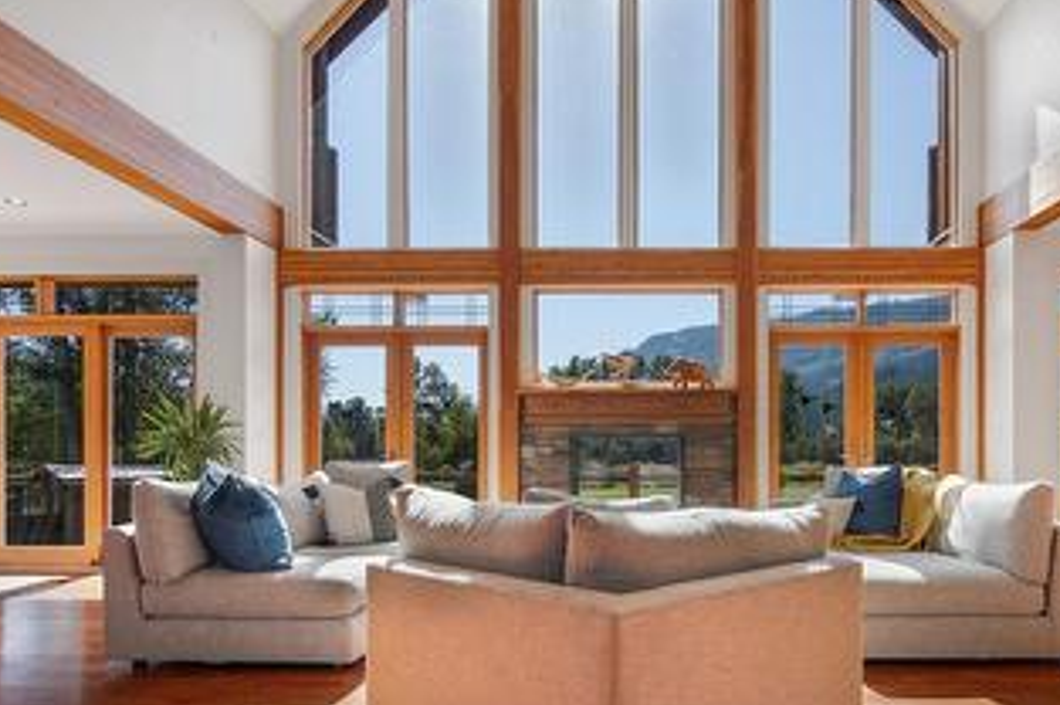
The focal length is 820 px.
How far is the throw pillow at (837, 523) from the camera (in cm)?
445.7
